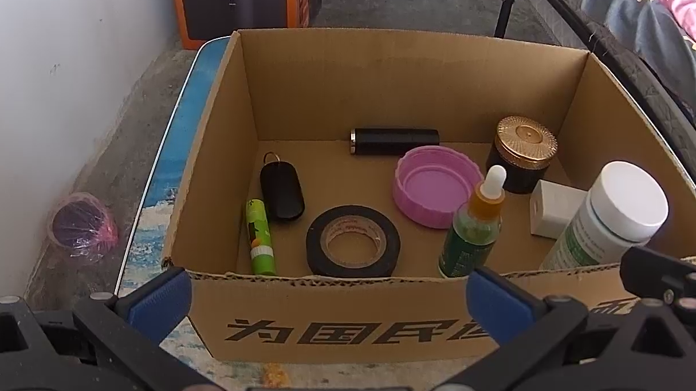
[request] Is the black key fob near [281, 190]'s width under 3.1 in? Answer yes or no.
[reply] yes
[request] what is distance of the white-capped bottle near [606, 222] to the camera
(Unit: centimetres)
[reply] The depth is 21.0 cm.
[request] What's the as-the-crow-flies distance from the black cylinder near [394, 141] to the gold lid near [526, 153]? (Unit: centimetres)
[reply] I'd say 11.6 cm.
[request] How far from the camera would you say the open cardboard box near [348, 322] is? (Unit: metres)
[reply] Estimated at 0.197 m.
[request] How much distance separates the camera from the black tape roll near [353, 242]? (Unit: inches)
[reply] About 12.3 in from the camera.
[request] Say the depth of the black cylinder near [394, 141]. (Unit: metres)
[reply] I'd say 0.373 m.
